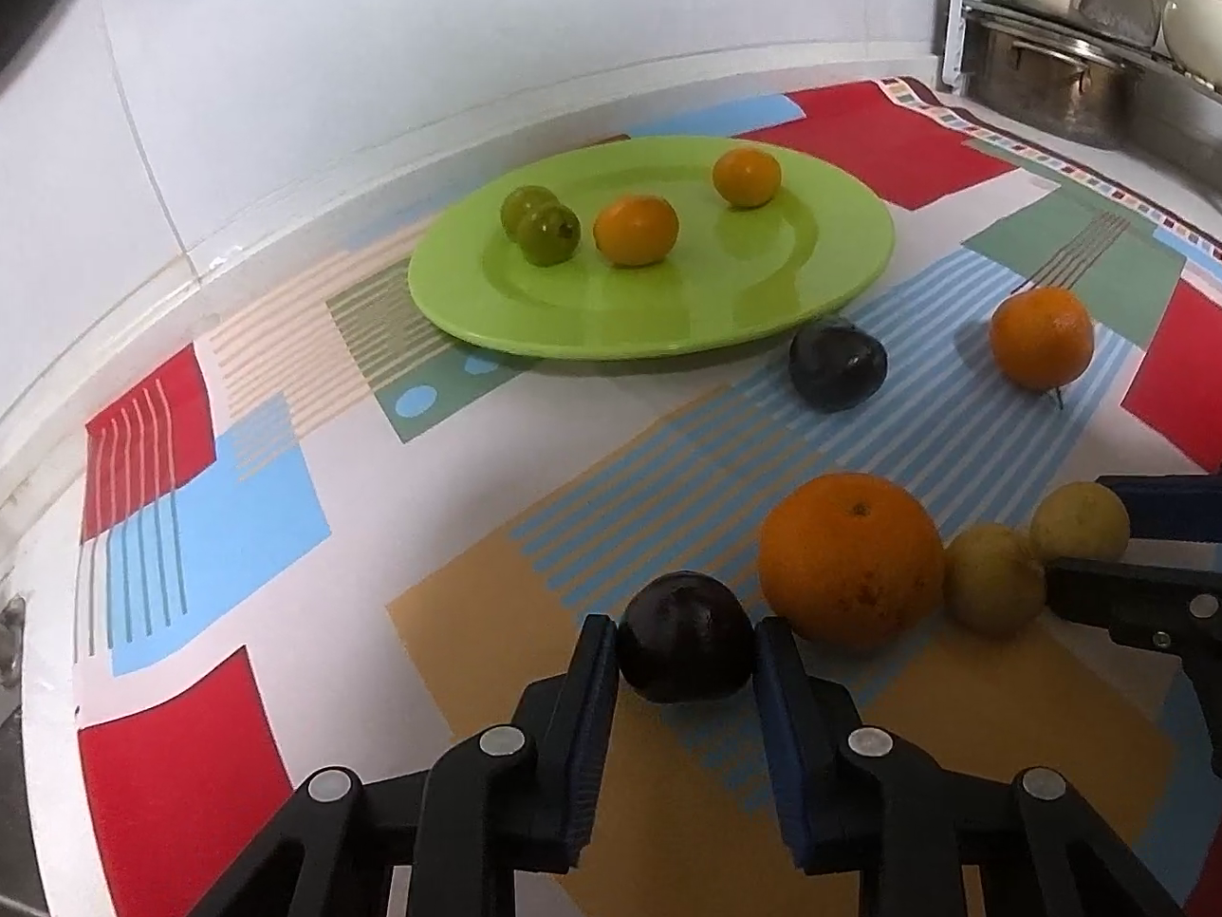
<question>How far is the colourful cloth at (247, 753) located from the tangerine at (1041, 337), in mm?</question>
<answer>275 millimeters</answer>
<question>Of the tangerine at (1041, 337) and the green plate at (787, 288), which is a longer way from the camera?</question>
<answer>The green plate</answer>
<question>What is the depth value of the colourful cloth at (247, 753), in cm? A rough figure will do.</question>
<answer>11 centimeters</answer>
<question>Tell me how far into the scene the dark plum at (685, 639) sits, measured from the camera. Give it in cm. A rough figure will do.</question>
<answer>11 centimeters</answer>
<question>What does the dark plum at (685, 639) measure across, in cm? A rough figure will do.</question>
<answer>3 centimeters</answer>
